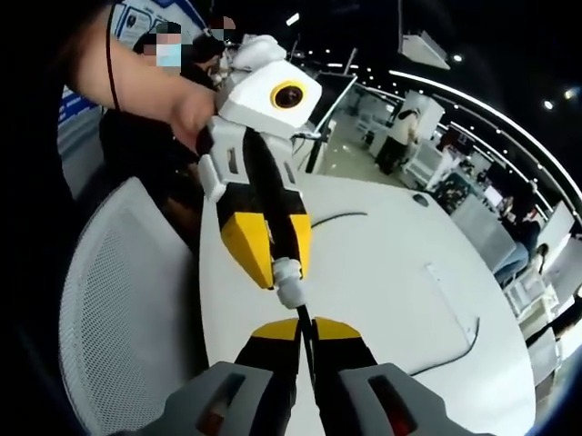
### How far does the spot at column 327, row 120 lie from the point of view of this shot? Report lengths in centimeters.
67.4 cm

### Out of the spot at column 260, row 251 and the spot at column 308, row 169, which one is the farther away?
the spot at column 308, row 169

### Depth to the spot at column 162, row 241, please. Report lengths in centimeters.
28.0 cm

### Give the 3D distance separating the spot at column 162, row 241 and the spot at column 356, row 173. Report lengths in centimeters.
287.6 cm

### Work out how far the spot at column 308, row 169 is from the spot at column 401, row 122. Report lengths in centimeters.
308.9 cm

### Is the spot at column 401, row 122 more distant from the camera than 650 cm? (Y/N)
N

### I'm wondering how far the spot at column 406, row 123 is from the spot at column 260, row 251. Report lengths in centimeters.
369.4 cm

